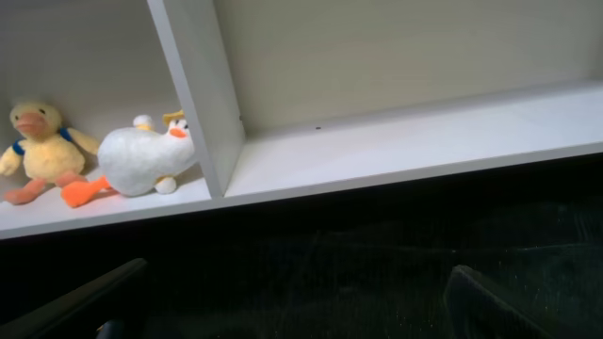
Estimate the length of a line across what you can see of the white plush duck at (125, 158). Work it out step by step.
True size ≈ 7.3 cm
Edge pixels: (121, 129), (131, 195)
Size in the image = √((131 - 121)² + (195 - 129)²) = 67 px
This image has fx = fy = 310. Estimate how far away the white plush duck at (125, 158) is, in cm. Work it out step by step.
Distance = focal length × true size / size in the image = 310 × 7.3 / 67 = 33.8 cm
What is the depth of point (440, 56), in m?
0.441
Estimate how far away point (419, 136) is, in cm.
37.5
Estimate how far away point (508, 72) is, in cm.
45.2
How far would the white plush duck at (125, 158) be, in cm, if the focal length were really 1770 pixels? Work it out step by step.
Distance = focal length × true size / size in the image = 1770 × 7.3 / 67 = 192.9 cm
